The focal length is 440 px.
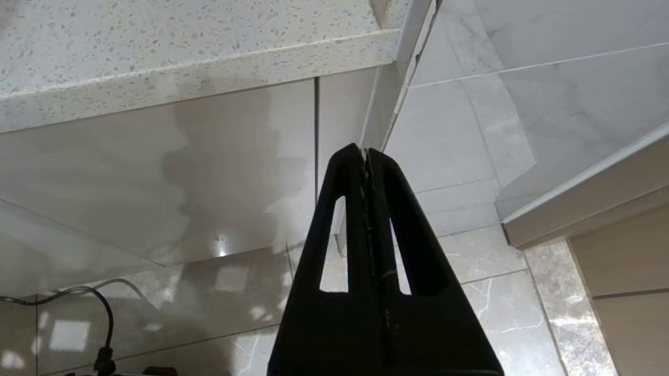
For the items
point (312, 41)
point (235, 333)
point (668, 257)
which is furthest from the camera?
point (235, 333)

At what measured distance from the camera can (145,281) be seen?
3.378 feet

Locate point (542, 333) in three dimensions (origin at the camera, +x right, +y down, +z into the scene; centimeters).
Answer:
(51.2, 36.0, 109.8)

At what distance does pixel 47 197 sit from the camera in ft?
1.404

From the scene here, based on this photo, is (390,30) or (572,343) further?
(572,343)

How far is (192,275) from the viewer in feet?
3.411

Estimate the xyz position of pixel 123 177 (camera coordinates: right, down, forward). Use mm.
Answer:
(-208, -11, 423)

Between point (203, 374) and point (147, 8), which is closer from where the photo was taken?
point (147, 8)

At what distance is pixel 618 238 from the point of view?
94.9 cm

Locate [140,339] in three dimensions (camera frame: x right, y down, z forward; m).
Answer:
(-0.456, 0.356, 1.016)

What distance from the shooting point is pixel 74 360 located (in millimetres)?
1010

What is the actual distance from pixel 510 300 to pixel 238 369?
2.232 feet

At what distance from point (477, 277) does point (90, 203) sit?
908 millimetres

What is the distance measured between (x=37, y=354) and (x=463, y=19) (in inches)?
46.69

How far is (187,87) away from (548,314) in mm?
1104

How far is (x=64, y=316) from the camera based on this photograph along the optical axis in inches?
40.26

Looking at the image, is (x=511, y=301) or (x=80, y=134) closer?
(x=80, y=134)

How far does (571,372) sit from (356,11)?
1140 millimetres

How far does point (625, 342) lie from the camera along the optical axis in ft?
3.445

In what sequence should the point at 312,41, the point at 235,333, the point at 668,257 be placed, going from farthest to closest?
the point at 235,333
the point at 668,257
the point at 312,41

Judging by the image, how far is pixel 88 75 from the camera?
0.262 metres

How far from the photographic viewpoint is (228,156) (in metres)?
0.431

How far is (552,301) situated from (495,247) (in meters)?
0.196
